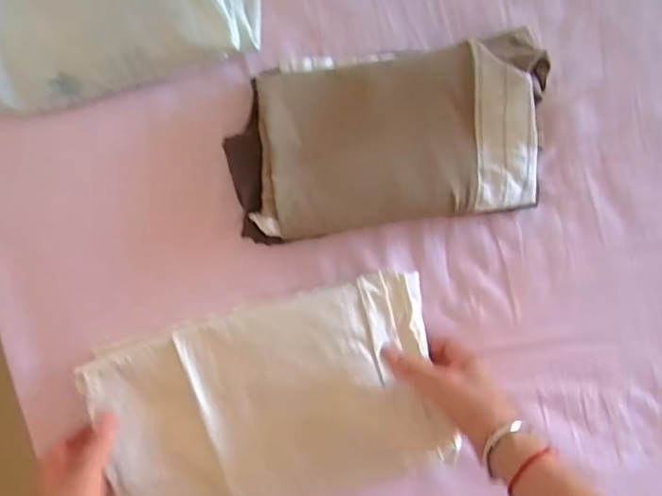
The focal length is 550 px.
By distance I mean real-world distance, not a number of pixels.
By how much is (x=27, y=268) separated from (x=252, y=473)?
28.1cm

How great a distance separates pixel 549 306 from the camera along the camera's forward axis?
519 mm

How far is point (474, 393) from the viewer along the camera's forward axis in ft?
1.388

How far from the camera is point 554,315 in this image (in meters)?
0.520

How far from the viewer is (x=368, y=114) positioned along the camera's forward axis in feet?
1.525

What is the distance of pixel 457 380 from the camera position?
43.5cm

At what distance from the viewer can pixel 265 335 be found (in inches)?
19.12

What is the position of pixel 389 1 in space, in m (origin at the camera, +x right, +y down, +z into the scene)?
(0.054, -0.226, 0.505)

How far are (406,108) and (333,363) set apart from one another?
0.229 metres

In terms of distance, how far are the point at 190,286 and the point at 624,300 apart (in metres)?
0.407

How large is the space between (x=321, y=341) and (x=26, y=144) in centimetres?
32.0

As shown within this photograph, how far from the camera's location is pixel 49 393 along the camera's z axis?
52.4 centimetres

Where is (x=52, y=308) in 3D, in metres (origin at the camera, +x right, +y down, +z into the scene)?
(-0.261, 0.056, 0.518)

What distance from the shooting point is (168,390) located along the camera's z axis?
1.623ft

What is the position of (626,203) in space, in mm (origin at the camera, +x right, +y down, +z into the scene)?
(274, -42, 512)

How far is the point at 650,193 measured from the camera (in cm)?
51.0

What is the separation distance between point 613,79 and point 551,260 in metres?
0.177

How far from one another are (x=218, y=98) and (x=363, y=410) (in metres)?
0.312
